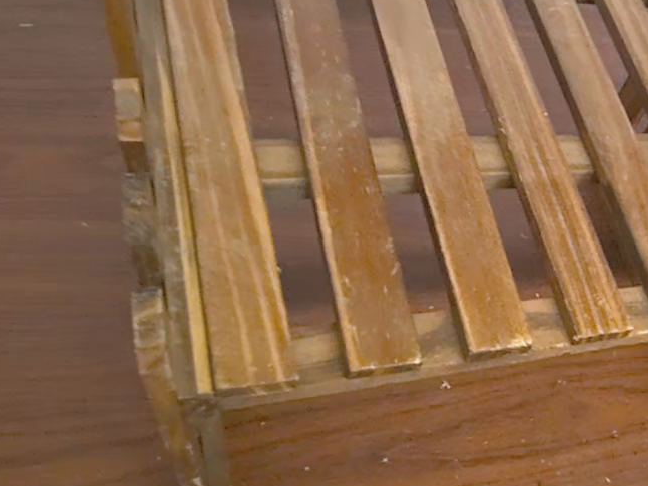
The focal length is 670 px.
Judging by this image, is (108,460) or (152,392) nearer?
(152,392)

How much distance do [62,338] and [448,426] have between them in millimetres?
205

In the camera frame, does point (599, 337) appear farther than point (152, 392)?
Yes

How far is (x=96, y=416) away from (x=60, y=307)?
6.3 centimetres

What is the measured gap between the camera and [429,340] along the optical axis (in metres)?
0.235

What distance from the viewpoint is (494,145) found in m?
0.280

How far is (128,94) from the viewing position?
0.830 ft

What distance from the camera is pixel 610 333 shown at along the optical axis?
0.236 meters

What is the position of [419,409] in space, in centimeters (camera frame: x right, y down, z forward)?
(5.6, 9.0, 38.1)

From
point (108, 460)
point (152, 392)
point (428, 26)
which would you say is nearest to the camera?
point (152, 392)

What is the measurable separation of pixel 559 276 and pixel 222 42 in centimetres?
15.6

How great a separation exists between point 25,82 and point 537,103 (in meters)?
0.332

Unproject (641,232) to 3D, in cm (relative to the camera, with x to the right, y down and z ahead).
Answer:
(13.1, -0.4, 25.7)

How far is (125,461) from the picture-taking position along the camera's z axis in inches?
13.99

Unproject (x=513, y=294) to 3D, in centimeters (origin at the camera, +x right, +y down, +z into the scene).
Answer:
(6.9, 1.8, 23.5)

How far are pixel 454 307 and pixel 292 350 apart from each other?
56 millimetres

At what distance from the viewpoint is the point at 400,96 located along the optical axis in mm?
275

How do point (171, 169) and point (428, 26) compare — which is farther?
point (428, 26)

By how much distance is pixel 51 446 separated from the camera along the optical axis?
358 mm

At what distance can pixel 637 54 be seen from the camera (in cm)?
31.0

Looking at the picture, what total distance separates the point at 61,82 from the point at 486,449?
0.338m

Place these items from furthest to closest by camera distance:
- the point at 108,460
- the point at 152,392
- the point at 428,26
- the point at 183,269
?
the point at 108,460 > the point at 428,26 > the point at 183,269 > the point at 152,392

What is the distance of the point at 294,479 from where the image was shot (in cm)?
35.3
